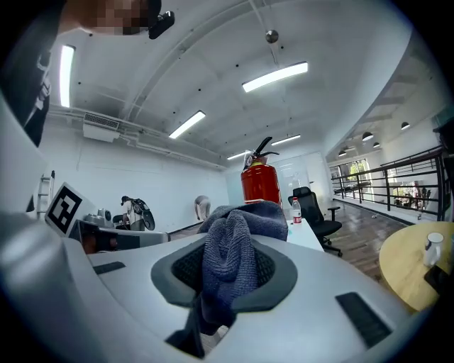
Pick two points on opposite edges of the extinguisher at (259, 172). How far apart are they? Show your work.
Actual span: about 11.6 cm
Edges: (241, 174), (275, 171)
Apparent span = sqrt((275 - 241)^2 + (174 - 171)^2) = 34 px
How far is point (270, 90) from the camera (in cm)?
240.3
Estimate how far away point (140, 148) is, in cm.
296.8
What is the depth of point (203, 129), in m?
3.99
